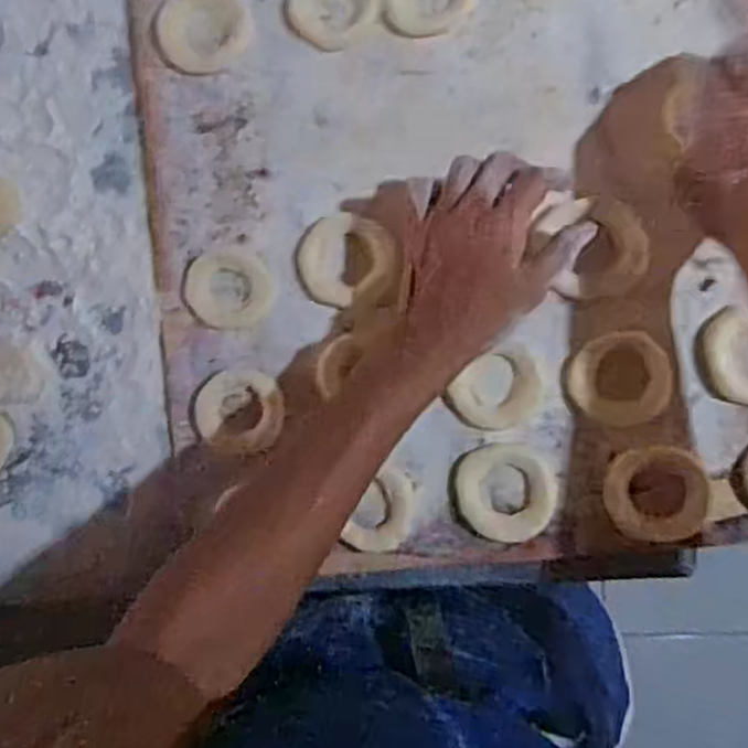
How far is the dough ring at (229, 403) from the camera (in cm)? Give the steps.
Endpoints: (191, 412), (284, 412)
True size ~ 6.5 cm
Size in the image = 284 - 191 = 93 px
Focal length ~ 800 px
Distance from the camera = focal length * true size / size in the image = 800 * 6.5 / 93 = 55.9 cm
